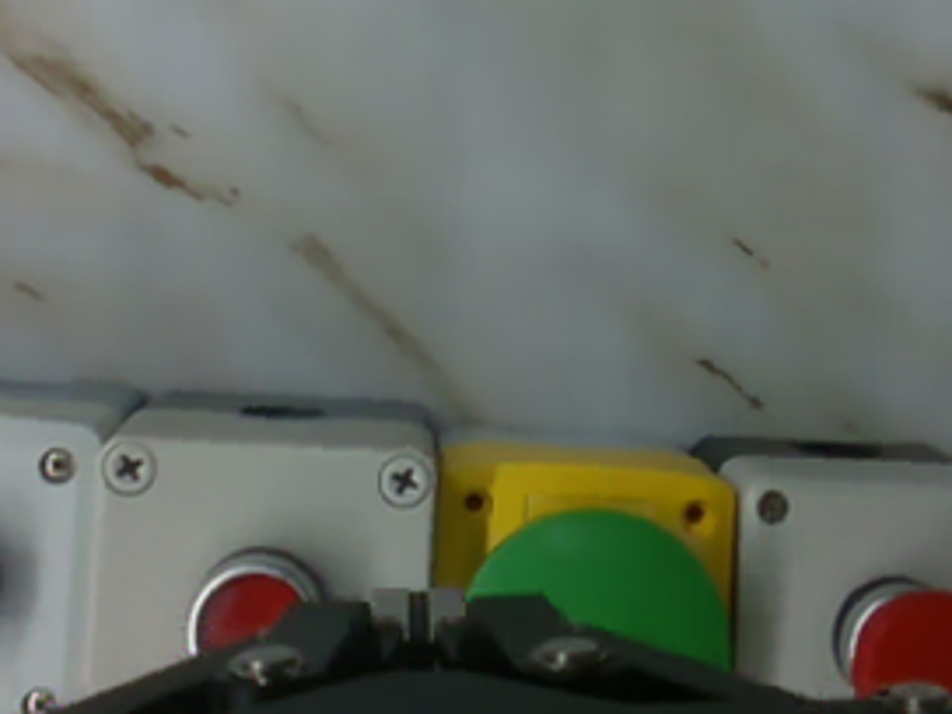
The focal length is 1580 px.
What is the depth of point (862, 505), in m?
0.364
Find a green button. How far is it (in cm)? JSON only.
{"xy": [603, 561], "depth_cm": 34.3}
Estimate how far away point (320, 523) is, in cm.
34.5
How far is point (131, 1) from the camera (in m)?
0.425
